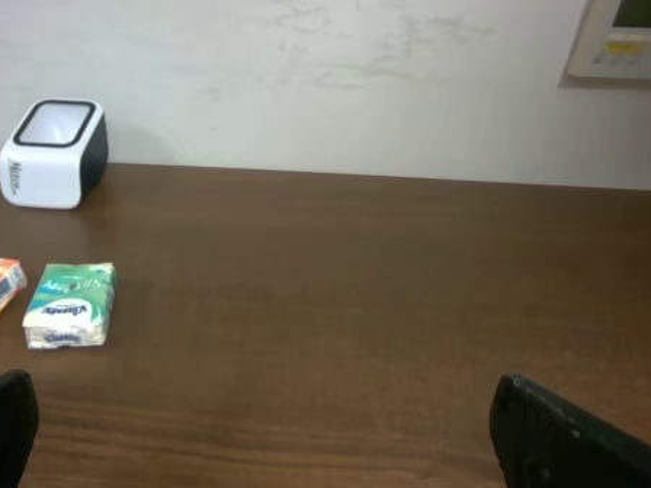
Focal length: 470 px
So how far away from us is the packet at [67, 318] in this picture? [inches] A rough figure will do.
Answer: Around 13 in
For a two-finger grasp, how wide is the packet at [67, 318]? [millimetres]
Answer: Around 55 mm
